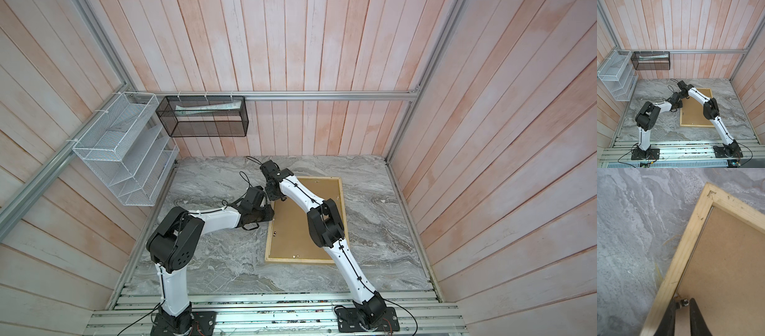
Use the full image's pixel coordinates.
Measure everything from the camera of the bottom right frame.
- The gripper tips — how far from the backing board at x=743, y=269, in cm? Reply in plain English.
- Distance from the claw tips to the backing board at x=743, y=269 is estimated at 7.8 cm.
